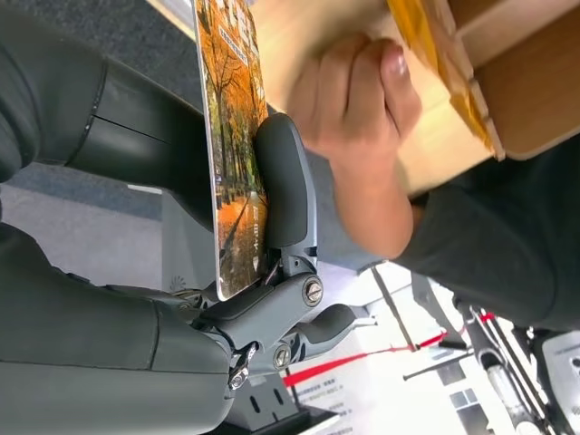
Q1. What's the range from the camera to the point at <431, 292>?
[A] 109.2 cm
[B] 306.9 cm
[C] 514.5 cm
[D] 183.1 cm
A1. B

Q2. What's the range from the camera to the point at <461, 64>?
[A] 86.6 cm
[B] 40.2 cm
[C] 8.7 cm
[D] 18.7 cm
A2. D

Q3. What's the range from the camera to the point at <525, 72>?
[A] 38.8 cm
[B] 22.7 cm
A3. B

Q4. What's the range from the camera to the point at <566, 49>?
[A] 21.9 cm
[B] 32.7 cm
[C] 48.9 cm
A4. A

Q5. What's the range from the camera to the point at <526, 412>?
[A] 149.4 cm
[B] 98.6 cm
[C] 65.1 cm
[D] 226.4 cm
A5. A

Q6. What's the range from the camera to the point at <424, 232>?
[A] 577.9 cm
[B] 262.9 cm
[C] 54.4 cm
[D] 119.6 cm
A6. C

